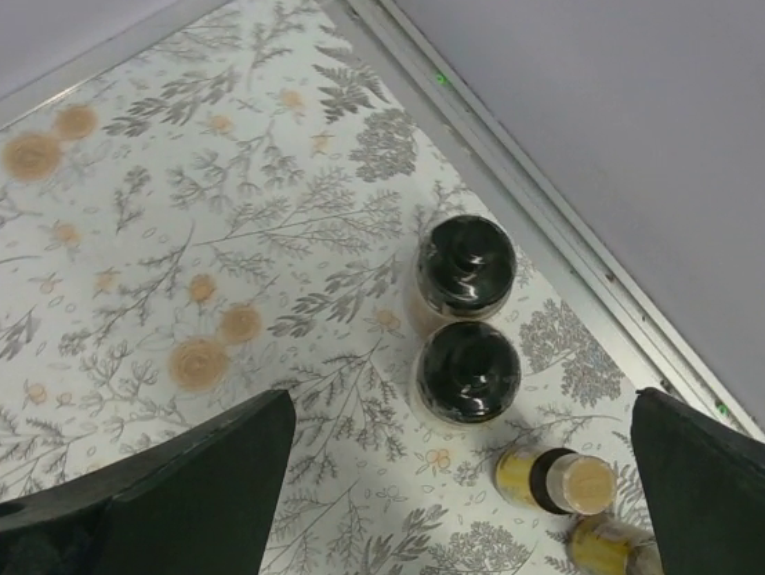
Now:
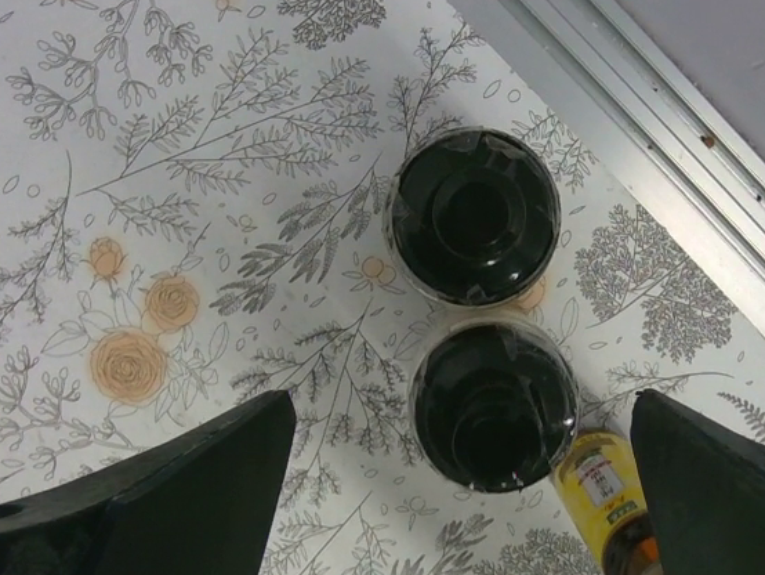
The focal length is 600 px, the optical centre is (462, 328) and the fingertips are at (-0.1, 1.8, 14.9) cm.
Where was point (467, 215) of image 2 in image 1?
[473, 244]
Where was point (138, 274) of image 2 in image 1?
[222, 301]
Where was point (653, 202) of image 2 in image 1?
[573, 304]
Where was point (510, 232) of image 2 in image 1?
[494, 256]
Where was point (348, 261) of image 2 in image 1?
[369, 311]
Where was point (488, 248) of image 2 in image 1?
[481, 265]
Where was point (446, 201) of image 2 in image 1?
[460, 238]
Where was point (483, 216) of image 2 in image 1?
[479, 246]
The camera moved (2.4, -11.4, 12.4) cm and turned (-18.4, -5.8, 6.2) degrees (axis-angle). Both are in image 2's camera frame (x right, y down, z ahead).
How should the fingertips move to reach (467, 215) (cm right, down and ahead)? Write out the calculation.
In image 1: (473, 244)
Lens distortion: small
Corrected for the turn = (473, 244) rotated by (18.4, 5.8, -6.2) degrees = (517, 25)
Disparity in y = 25 - 215 = -190 px
Pixels from centre = 25 - 328 = -303 px
Depth = (focal length * move down - pixels from centre * move ahead) / disparity = (600 * (-11.4) - (-303) * 12.4) / (-190) = (-6840 - (-3757.2)) / (-190) = -3082.8 / (-190) = 16.2 cm
Right of the camera = (x - centre x) * depth / focal length = (467 - 462) * 16.2 / 600 = 0.1 cm
Down from the camera = (y - centre y) * depth / focal length = (215 - 328) * 16.2 / 600 = -3.1 cm
From the fingertips = (right, down, depth) - fingertips = (0.1, -3.1, 16.2) - (-0.1, 1.8, 14.9) = (0.2, -4.9, 1.3) cm
Between the fingers? no
